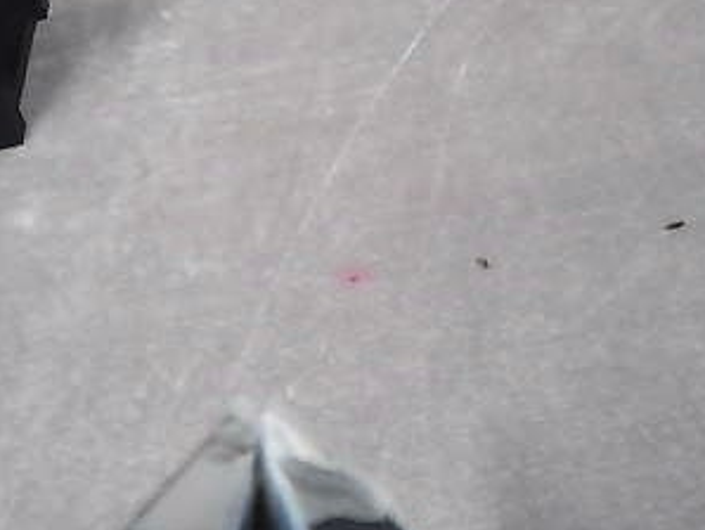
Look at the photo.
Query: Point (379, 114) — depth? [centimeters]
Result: 37.2 cm
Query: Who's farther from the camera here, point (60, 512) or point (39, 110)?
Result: Point (39, 110)
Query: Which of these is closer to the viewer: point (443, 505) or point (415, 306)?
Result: Point (443, 505)
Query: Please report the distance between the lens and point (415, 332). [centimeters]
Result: 29.3 cm
